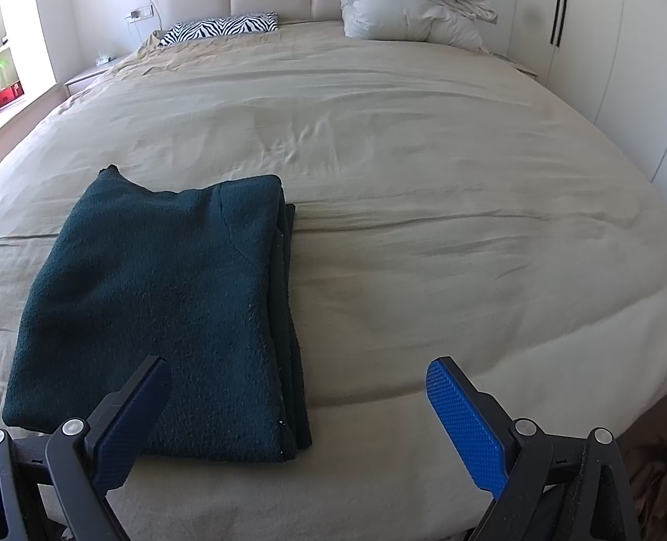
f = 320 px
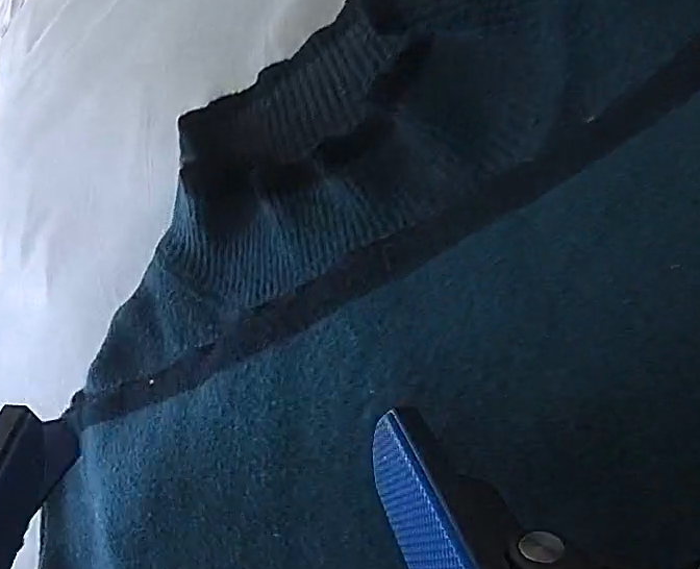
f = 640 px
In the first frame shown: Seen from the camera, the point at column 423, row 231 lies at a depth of 34.2 cm.
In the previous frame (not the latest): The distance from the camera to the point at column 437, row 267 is 31.0 cm.
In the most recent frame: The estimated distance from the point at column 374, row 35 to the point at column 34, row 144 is 41.5 cm.
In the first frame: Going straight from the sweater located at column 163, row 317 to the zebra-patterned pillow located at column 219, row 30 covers 164.5 cm.
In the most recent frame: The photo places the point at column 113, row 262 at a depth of 33.9 cm.
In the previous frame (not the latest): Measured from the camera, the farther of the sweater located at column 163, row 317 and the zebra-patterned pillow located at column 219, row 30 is the zebra-patterned pillow.
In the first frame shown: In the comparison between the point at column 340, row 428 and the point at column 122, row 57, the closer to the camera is the point at column 340, row 428.
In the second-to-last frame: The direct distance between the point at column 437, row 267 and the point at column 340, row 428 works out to 17.9 cm.
